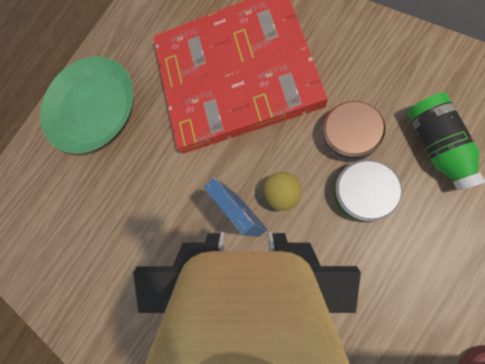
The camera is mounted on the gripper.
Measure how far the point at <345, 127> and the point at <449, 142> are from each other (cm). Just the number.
12.7
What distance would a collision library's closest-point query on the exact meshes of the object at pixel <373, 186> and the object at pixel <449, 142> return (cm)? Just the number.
5.3
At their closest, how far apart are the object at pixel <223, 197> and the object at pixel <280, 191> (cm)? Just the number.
2.5
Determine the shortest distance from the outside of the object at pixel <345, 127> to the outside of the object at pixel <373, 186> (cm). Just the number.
0.6
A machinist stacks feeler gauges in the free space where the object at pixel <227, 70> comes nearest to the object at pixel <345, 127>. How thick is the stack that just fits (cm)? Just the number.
1.8
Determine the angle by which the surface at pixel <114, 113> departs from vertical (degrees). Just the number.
90
